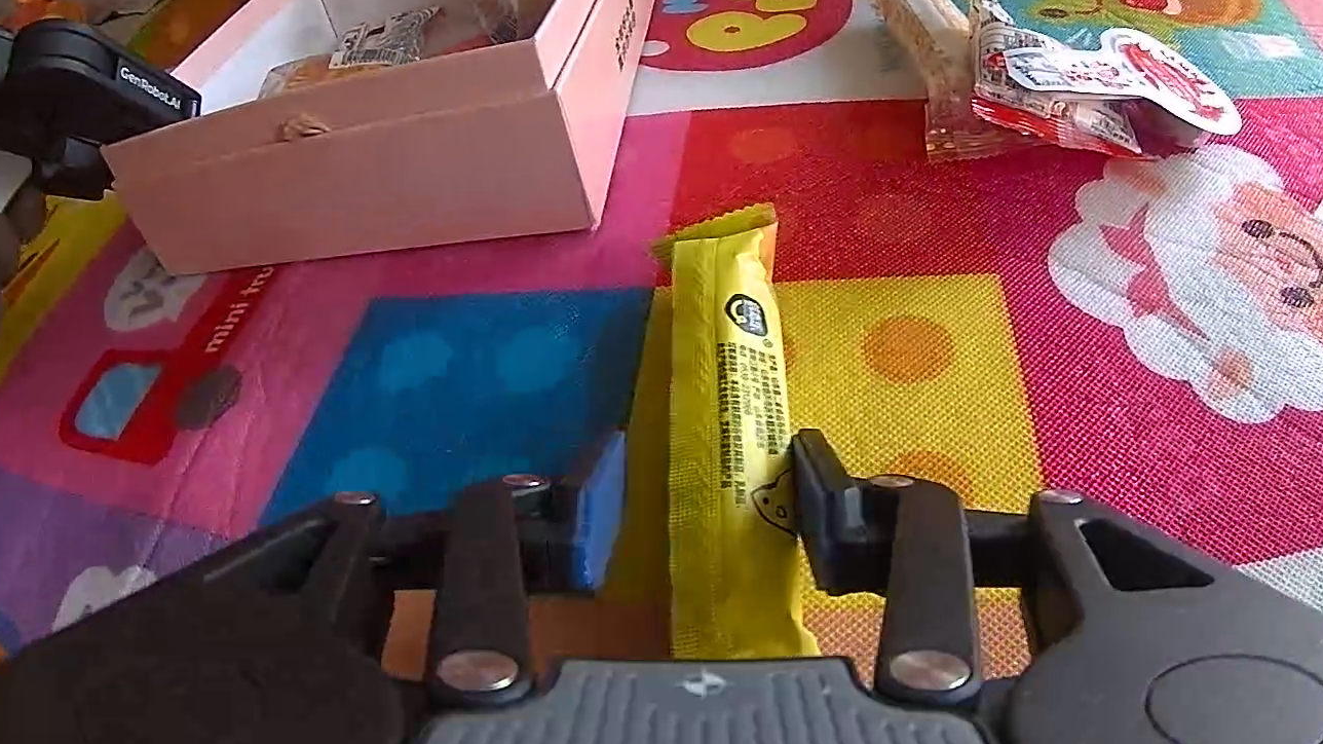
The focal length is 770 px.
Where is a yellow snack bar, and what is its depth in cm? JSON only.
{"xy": [735, 584], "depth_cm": 11.7}
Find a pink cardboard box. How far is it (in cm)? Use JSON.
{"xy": [501, 138], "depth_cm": 22.3}
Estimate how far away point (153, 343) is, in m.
0.240
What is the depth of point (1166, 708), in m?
0.046
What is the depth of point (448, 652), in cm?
5.8
